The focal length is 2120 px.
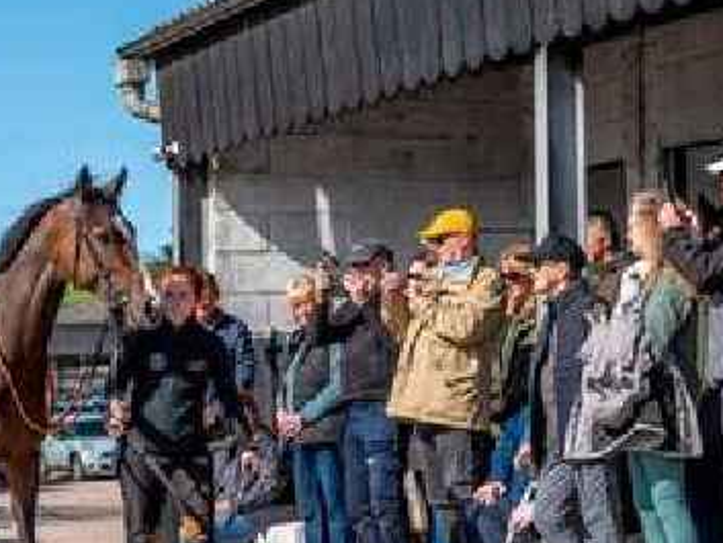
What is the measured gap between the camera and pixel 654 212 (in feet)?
36.6

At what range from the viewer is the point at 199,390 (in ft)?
41.7

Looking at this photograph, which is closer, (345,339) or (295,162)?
(345,339)

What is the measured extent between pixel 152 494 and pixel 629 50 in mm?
6962

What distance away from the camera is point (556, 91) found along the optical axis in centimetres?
1378

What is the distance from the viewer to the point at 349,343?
13.6 metres

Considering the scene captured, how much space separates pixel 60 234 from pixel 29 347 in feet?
2.40

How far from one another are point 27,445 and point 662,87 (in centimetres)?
685

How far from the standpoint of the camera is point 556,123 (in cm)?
1367

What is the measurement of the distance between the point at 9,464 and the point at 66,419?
0.47 meters

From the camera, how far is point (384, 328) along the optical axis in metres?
13.7

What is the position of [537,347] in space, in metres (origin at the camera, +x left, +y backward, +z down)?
(-1.00, -12.04, 0.43)

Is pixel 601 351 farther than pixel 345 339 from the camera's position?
No

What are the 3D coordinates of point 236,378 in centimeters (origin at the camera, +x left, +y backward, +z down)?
(82, -1380, 70)

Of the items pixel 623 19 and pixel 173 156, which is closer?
pixel 623 19

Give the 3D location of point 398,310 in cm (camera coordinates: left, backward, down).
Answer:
(-24, -1391, 26)

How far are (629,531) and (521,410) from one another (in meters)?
1.12

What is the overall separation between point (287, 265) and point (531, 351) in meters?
7.34

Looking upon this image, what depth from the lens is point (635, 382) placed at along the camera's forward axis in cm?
1093

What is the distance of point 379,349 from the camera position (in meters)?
13.5

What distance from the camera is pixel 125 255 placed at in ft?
40.0

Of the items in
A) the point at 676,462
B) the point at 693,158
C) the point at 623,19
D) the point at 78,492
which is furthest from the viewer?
the point at 78,492

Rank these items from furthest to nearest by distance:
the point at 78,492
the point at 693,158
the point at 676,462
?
the point at 78,492 > the point at 693,158 > the point at 676,462
